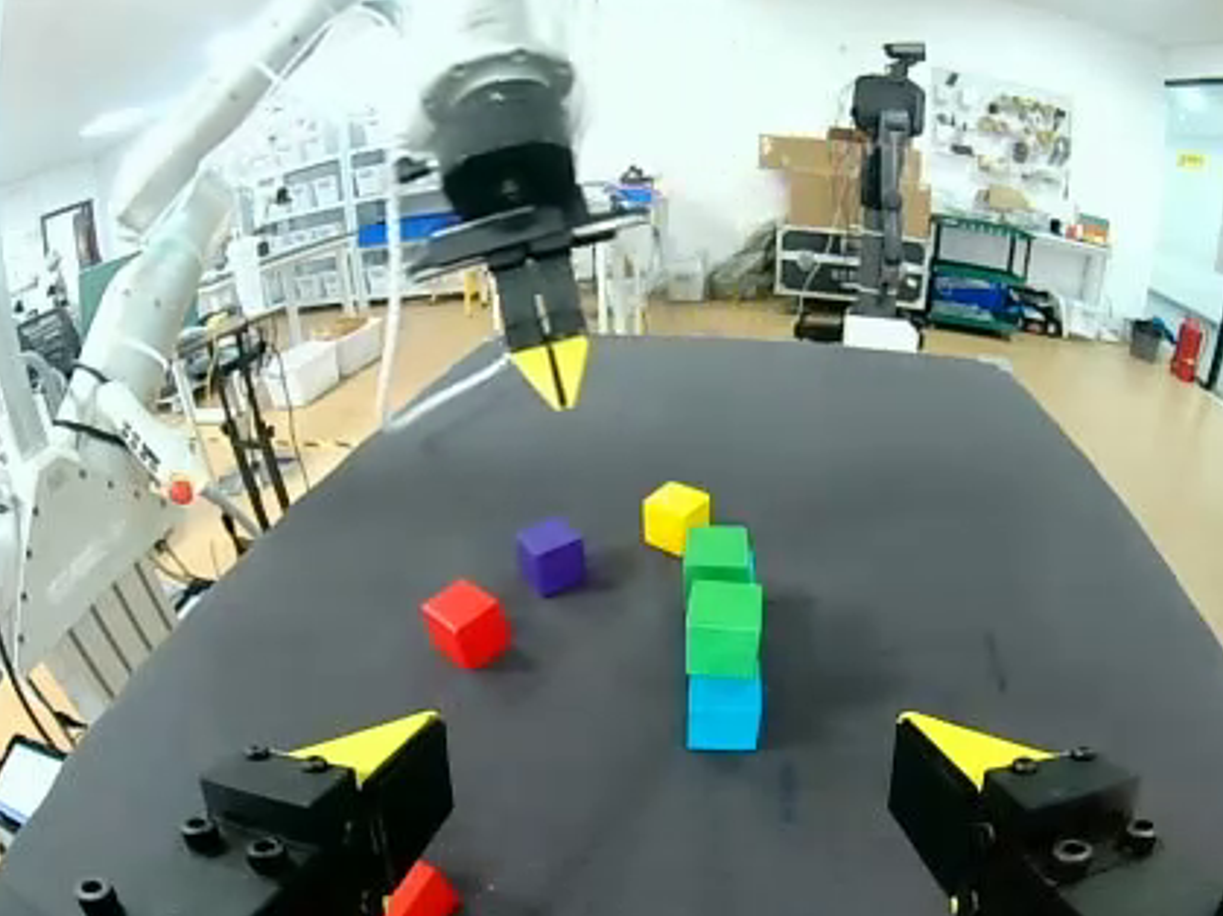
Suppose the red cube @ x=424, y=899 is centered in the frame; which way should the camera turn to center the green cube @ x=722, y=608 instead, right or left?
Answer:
right
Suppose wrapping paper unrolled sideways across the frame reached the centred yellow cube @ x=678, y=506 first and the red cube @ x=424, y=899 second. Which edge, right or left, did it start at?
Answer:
right
